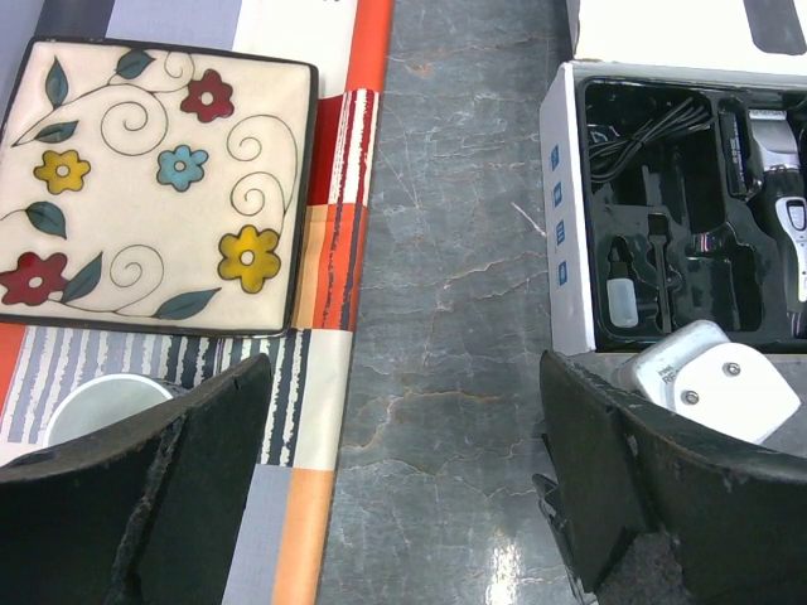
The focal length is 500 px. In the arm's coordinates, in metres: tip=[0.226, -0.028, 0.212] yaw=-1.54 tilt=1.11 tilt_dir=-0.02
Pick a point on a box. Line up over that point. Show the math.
Box: at (715, 43)
Going straight down, the gripper lands at: (381, 397)
Offset right in the image ≈ 0.244 m
Offset up in the image ≈ 0.254 m
Image right, in the arm's axes = (cos(yaw), sin(yaw)) = (cos(-1.54), sin(-1.54)) = (0.031, -1.000)
Image up, in the arm's axes = (-sin(yaw), cos(yaw)) = (1.000, 0.031)
Move = offset right · image right + offset up · image up = 0.244 · (0.031, -1.000) + 0.254 · (1.000, 0.031) = (0.262, -0.236) m
Target = tip + move = (0.226, -0.028) + (0.262, -0.236) = (0.488, -0.264) m
Distance to move = √(0.262² + (-0.236)²) = 0.353 m
Already lined up (within 0.02 m)? 0.353 ≥ 0.02, so no
